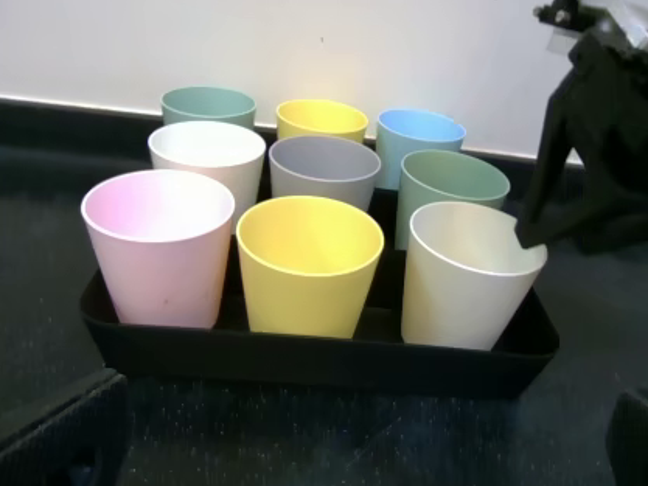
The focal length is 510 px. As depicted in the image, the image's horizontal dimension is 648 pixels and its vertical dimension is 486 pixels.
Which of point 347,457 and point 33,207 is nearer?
point 347,457

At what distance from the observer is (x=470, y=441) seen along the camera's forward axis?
10.53 inches

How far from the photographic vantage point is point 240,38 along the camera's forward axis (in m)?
0.482

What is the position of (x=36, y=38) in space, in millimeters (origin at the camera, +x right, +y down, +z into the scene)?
(-270, -193, 487)

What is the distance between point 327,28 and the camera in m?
0.471

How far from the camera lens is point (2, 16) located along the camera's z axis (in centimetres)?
47.6

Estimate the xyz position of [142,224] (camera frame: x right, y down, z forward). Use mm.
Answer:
(-112, -11, 316)

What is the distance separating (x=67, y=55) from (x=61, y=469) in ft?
1.665

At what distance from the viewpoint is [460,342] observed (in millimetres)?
292

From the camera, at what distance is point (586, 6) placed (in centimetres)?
23.9

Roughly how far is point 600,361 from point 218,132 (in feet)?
1.061

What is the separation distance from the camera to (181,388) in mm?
281

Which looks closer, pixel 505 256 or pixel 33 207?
pixel 505 256

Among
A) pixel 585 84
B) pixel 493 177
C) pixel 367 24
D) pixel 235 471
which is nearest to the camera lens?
pixel 585 84

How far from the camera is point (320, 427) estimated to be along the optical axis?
26.7 cm

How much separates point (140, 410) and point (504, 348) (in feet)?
0.742

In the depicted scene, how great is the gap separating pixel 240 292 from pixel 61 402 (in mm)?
269
